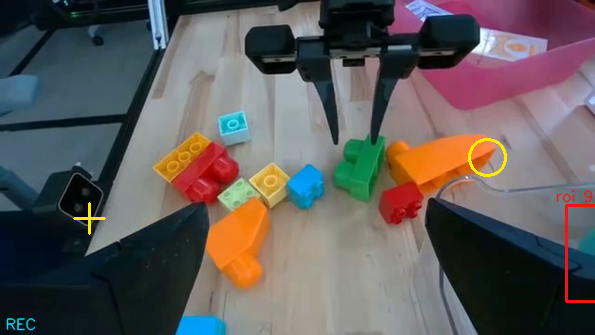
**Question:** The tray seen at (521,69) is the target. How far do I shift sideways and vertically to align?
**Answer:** Approximately 238 mm right and 39 mm up.

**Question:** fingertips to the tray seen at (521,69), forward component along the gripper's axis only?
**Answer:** Around 254 mm to go.

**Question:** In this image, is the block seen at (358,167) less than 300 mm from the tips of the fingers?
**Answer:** yes

